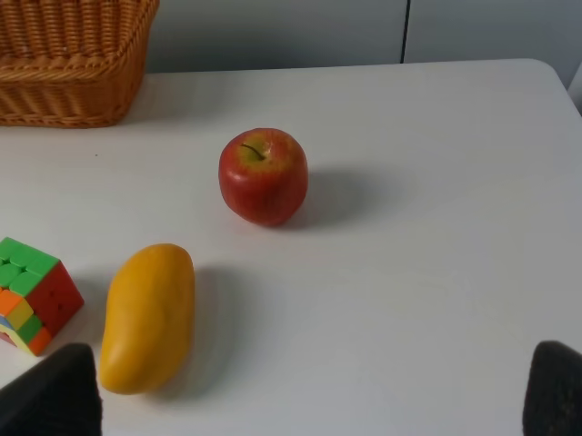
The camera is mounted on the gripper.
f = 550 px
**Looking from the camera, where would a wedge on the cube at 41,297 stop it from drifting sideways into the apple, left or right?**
right

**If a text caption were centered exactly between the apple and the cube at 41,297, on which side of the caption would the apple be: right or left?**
right

